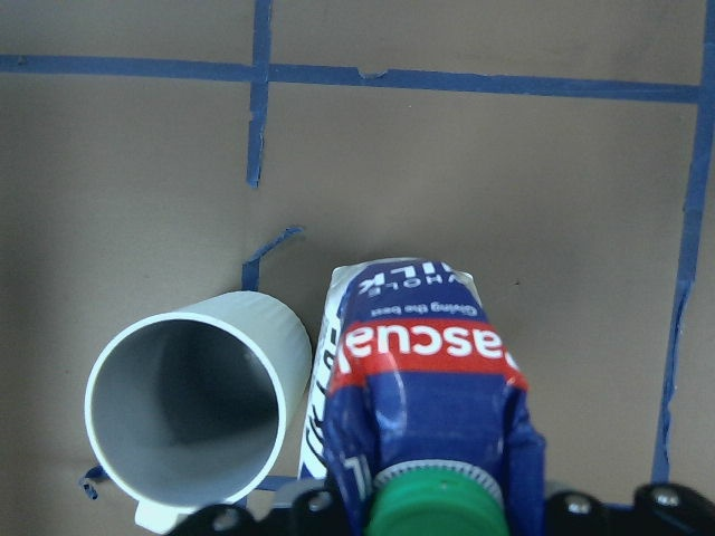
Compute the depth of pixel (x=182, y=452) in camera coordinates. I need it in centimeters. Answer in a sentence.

The depth of pixel (x=182, y=452) is 24.6 centimeters.

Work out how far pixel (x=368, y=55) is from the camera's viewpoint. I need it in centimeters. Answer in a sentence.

In camera coordinates, pixel (x=368, y=55) has a depth of 28.6 centimeters.

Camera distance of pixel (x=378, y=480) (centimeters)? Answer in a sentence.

Pixel (x=378, y=480) sits 10.8 centimeters from the camera.

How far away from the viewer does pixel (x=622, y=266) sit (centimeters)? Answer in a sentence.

In this image, the depth of pixel (x=622, y=266) is roughly 29.0 centimeters.

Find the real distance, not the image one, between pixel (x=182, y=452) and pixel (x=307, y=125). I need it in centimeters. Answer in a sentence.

The direct distance between pixel (x=182, y=452) and pixel (x=307, y=125) works out to 18.2 centimeters.

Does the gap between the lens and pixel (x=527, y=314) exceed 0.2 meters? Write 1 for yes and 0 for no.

1

